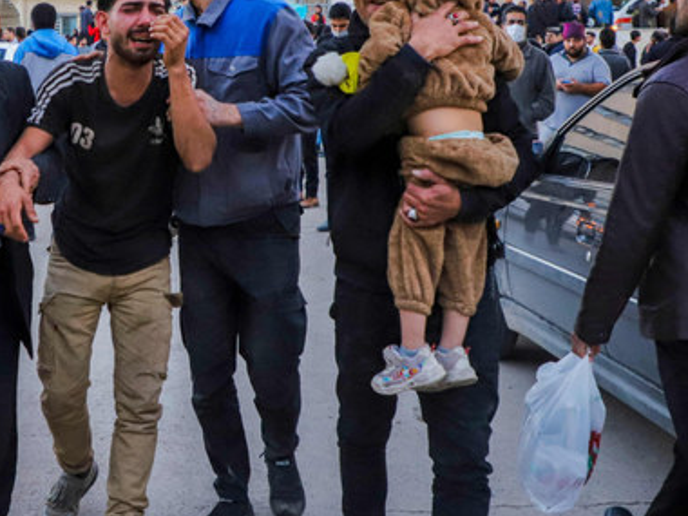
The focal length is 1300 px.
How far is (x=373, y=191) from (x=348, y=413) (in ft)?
2.23

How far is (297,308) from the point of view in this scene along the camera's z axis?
4.58 m

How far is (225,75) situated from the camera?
4.41m

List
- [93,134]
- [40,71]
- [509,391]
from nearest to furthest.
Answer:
[93,134]
[509,391]
[40,71]

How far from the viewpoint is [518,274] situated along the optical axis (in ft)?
21.1

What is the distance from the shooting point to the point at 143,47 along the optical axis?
3.96m

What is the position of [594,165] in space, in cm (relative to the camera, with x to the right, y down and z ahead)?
(108, -40, 570)

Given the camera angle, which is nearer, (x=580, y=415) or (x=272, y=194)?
(x=580, y=415)

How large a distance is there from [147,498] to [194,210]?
1025 millimetres

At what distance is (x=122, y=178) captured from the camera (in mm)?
4154

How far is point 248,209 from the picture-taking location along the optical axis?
4354 mm

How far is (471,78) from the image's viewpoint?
346cm

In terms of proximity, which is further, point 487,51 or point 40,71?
point 40,71

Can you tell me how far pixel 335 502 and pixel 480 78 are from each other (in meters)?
2.02

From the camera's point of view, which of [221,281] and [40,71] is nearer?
[221,281]

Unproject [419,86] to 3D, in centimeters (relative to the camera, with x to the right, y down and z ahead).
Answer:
(19, -45, 340)

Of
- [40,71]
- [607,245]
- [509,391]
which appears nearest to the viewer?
[607,245]

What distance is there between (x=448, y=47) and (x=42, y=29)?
277 inches

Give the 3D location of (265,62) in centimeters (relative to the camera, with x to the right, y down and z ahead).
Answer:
(-27, -66, 441)

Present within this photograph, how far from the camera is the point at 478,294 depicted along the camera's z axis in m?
3.62

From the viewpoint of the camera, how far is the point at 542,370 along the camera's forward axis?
379 centimetres

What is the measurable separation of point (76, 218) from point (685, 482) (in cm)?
206

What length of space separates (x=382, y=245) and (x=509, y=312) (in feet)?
10.1
